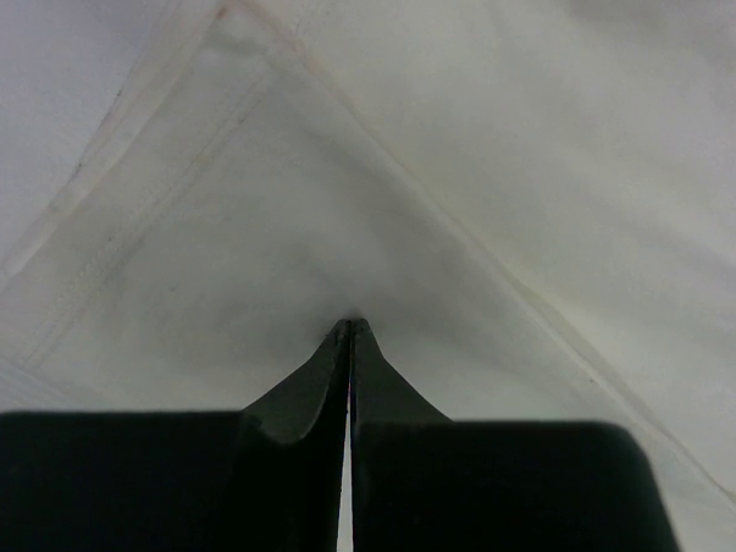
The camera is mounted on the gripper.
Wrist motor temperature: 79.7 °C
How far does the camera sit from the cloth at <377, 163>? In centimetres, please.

13 cm.

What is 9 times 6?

It's 54.

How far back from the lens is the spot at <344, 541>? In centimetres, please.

7 cm.

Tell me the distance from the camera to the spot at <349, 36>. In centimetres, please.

12 cm.

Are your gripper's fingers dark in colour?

Yes, my gripper's fingers are black.

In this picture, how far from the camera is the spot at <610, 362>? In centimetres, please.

15 cm.

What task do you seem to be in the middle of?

I seem to be handling or folding a piece of white fabric.

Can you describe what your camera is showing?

Two black gripper fingers with their tips close together point at pale white fabric with visible edges, a seam and layers.

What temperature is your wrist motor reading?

My wrist motor is reading 79.7 °C.

